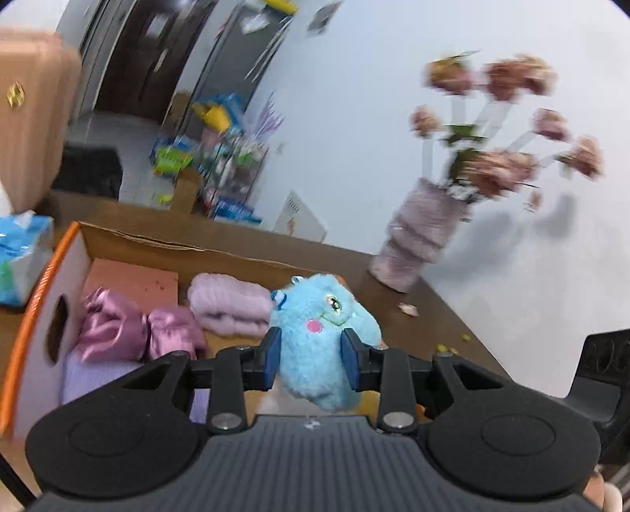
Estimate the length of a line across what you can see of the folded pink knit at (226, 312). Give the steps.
Physical span ≈ 6.6 cm
Edges: (222, 336), (234, 277)
Span in pixels = √((234 − 222)² + (336 − 277)²) = 60 px
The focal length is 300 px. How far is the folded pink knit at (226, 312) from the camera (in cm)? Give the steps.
Distance = focal length × physical span ÷ span in pixels = 300 × 6.6 ÷ 60 = 33.0 cm
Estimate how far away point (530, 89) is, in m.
0.33
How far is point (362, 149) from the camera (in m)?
1.12
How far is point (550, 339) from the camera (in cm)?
48.5
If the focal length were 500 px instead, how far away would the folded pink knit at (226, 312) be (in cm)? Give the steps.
Distance = focal length × physical span ÷ span in pixels = 500 × 6.6 ÷ 60 = 55.0 cm
